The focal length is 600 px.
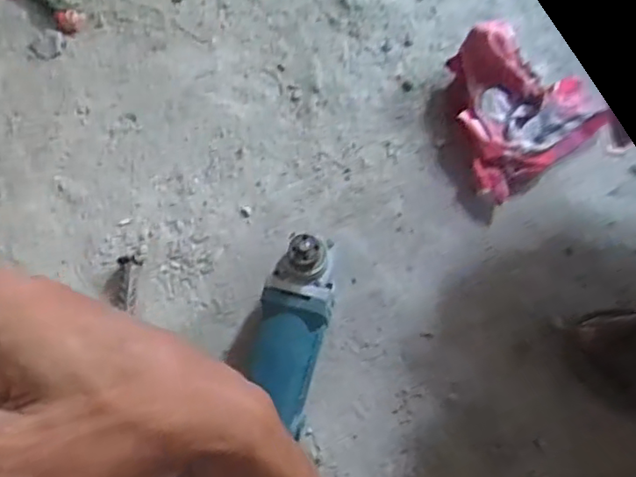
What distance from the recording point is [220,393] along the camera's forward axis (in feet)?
0.69

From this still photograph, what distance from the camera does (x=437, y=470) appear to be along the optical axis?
0.56m

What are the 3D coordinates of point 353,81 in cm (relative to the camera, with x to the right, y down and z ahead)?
(4.3, -18.5, 71.3)

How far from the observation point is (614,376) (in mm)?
588

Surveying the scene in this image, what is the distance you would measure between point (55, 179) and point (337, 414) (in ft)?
1.31

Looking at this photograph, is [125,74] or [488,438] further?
[125,74]

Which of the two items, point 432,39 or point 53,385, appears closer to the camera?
point 53,385

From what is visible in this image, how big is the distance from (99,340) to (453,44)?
653 mm

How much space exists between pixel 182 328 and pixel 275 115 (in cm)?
26.7

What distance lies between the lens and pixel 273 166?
0.68 m

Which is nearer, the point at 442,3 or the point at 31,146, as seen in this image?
the point at 31,146

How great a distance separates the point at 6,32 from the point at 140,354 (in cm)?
68.9

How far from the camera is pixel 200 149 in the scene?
684mm

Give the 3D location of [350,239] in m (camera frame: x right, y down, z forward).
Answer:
(0.034, 0.001, 0.637)

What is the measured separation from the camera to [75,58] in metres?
0.72

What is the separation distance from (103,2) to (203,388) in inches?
27.32

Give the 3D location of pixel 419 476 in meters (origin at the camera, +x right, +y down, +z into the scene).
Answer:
(0.094, 0.219, 0.555)

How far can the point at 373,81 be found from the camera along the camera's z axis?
718mm

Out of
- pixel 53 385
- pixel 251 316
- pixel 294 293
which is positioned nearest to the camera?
pixel 53 385

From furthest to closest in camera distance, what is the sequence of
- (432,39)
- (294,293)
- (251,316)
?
1. (432,39)
2. (251,316)
3. (294,293)

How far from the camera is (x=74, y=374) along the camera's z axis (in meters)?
0.19

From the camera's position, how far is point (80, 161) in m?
0.68

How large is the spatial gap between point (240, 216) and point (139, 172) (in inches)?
4.99
